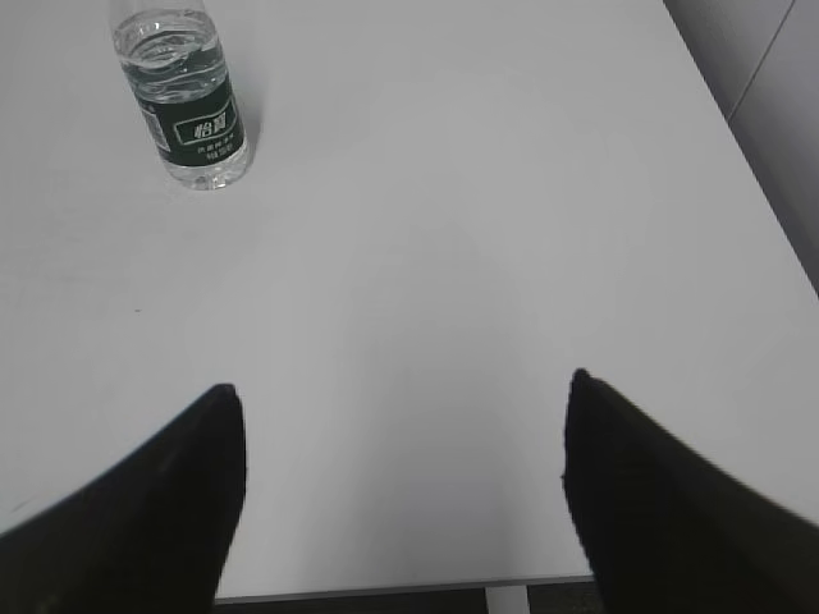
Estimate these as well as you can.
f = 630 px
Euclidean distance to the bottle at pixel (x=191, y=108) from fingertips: 32.5 centimetres
